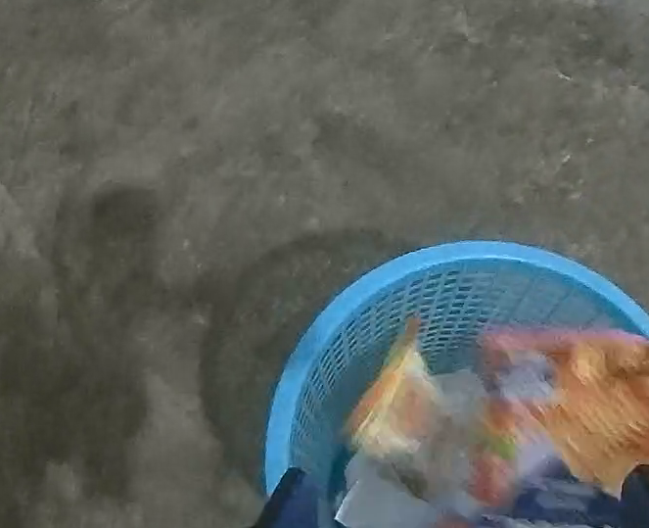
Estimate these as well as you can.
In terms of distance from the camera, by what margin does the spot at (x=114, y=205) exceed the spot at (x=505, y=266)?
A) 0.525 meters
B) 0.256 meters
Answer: B
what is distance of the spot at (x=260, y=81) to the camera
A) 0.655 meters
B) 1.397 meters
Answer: A
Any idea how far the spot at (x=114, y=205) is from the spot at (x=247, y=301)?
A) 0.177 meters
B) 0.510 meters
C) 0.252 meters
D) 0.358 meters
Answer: A
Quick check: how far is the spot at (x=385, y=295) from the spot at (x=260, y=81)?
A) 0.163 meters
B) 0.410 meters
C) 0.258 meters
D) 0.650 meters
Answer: B
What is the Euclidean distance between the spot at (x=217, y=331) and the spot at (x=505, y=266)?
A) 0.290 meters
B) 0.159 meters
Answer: A
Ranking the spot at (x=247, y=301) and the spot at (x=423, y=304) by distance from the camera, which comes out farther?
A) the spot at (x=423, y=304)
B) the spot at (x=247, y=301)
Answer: B
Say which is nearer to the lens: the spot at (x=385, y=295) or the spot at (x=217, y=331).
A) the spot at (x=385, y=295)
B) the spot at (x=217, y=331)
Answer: A
